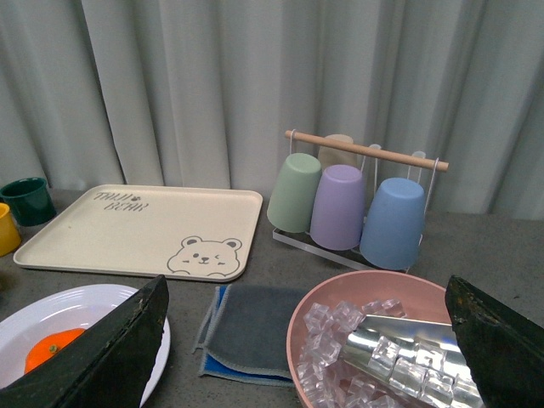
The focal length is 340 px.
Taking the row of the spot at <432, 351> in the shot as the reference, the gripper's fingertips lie above it.
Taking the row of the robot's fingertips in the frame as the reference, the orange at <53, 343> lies below it.
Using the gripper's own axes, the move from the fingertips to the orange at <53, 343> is 233 mm to the left, 224 mm down and 152 mm forward.
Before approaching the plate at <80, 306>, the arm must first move 256 mm to the left and 256 mm down.
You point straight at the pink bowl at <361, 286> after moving 92 mm to the right and 198 mm down.
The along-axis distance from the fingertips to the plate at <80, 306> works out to 234 mm.
